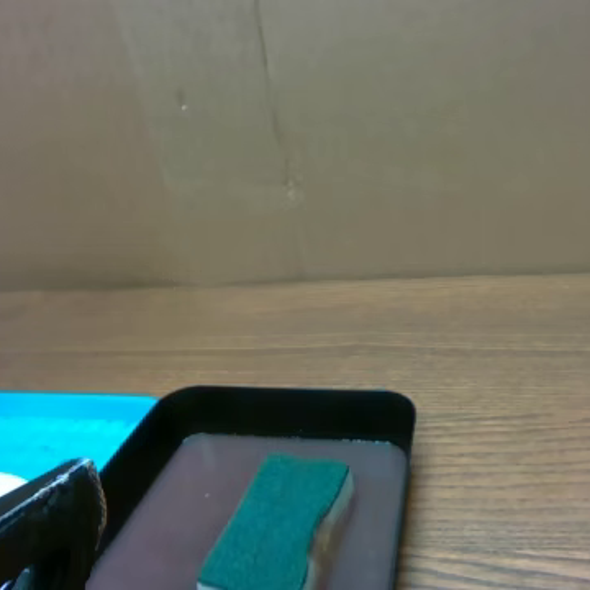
### Which way along the image's horizontal axis does the sponge at column 277, row 541 need to go to meet the tray at column 15, row 433? Reply with left or right.
left

### In this photo, which way must the tray at column 15, row 433 travel vertically to reach the sponge at column 277, row 541: up or down?
down

### When the sponge at column 277, row 541 is the comparison point, does the tray at column 15, row 433 sit farther from the camera or closer to it?
farther

